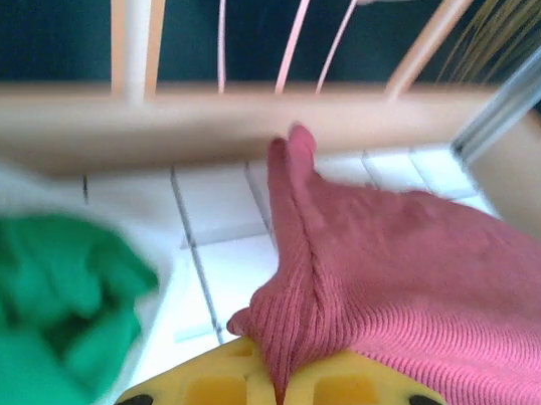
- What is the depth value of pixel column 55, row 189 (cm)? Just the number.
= 42.9
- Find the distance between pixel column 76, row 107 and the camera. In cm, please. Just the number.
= 38.4
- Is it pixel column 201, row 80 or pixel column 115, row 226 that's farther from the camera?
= pixel column 201, row 80
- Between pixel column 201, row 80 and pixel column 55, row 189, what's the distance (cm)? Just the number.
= 19.8
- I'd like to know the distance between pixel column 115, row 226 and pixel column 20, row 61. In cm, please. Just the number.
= 16.1
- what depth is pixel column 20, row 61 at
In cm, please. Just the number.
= 33.0
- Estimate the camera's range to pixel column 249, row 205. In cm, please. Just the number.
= 50.2
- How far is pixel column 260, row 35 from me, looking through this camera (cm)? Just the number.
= 39.8
